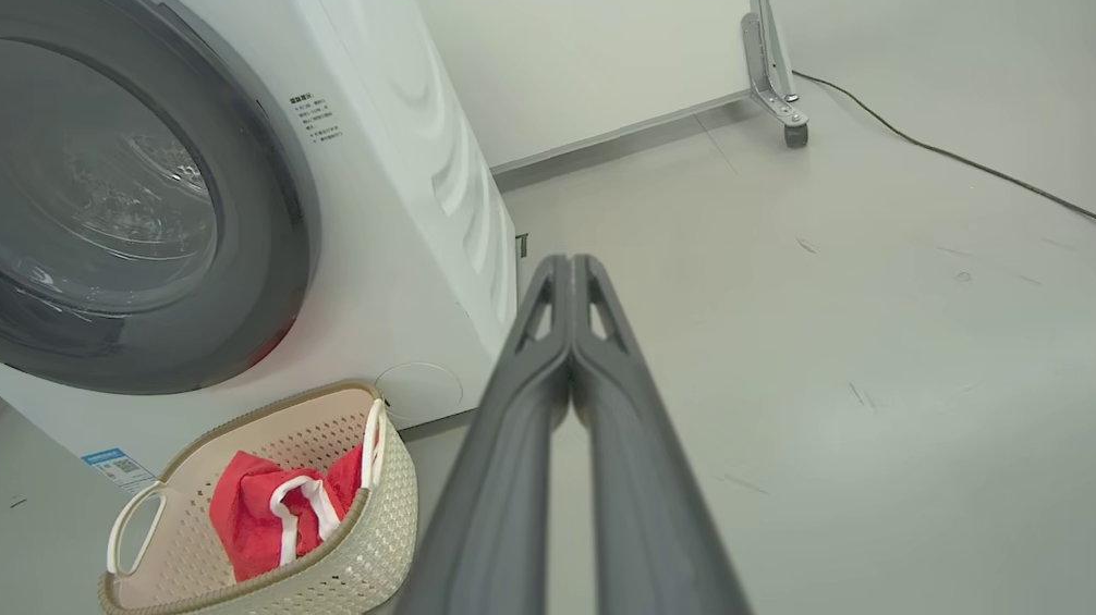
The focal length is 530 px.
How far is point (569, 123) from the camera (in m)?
1.149
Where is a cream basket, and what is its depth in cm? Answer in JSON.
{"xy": [301, 431], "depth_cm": 66.4}
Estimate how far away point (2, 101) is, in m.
0.470
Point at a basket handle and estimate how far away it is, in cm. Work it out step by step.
Position in the image: (117, 569)
Endpoints: (111, 574), (157, 482)
Span in pixels = sqrt((157 - 111)^2 + (574 - 482)^2) = 103 px
True span: about 10.6 cm
Depth = focal length * true span / span in pixels = 530 * 10.6 / 103 = 54.5 cm
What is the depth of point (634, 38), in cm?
105.2
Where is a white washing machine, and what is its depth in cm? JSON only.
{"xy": [180, 208], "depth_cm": 55.7}
